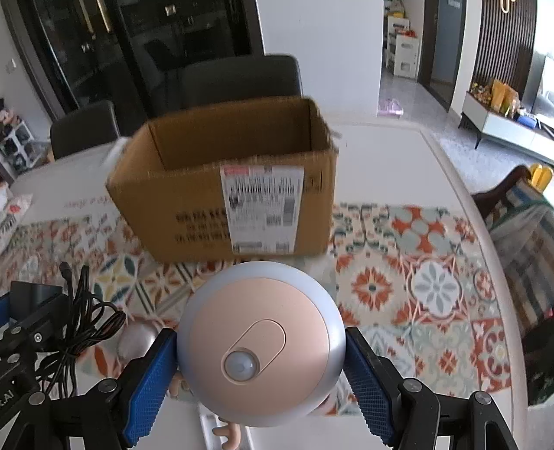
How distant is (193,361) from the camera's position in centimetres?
8.7

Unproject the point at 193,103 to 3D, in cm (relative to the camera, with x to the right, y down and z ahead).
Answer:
(-25.2, -38.9, 74.9)

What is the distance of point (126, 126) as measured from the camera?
1.648 meters

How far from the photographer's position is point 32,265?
0.383 metres

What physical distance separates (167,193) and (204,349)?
20.0 centimetres

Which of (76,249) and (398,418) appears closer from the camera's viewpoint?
(398,418)

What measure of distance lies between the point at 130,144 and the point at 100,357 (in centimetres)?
28.1

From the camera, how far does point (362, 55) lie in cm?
112.8

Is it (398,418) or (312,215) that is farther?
(312,215)

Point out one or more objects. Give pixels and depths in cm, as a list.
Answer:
- round pink-faced figurine (261, 348): 8.7 cm
- box (225, 190): 25.4 cm

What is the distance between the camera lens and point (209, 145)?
37.3 centimetres

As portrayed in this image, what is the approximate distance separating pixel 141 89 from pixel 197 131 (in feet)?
4.825

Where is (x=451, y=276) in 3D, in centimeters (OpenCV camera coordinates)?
(24.0, 6.1, 30.4)

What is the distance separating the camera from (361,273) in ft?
1.055

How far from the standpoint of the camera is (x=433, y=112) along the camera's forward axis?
2.202 meters

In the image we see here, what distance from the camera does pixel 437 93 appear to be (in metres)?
2.570

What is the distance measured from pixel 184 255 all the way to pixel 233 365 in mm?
268

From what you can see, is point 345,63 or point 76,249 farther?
point 345,63
